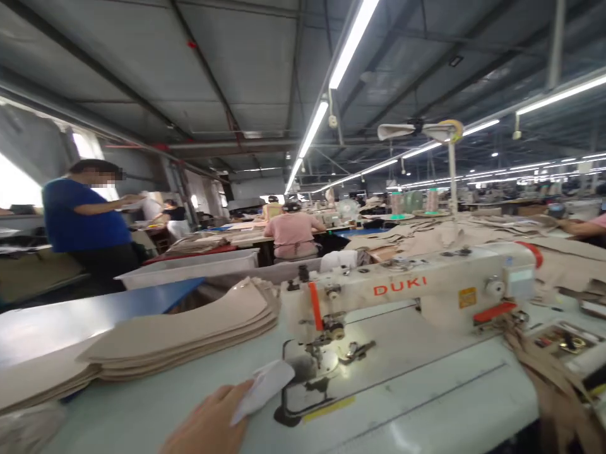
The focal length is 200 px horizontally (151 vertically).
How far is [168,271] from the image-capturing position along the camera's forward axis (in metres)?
1.428

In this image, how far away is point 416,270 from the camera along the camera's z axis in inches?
13.54

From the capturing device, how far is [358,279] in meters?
0.346

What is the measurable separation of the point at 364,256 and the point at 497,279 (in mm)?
892

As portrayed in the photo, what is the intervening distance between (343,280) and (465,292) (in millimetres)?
259

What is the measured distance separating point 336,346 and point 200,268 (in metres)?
1.137

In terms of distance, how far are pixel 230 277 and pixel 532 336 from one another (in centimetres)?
129.9

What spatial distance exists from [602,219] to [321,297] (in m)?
1.774

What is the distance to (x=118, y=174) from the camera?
7.035 ft

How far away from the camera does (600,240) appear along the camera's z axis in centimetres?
87.5

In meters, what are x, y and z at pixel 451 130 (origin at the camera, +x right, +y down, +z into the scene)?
(0.497, -0.445, 0.576)

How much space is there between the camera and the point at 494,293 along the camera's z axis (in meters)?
0.342

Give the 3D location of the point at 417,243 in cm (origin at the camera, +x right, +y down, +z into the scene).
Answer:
(62.4, 12.7, 100.1)

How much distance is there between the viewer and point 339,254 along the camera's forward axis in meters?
1.244

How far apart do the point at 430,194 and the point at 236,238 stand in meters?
1.862

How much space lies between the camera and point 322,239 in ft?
7.467

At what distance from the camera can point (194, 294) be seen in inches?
46.87

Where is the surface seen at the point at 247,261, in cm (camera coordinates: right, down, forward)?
(-34.8, 30.6, 153.8)
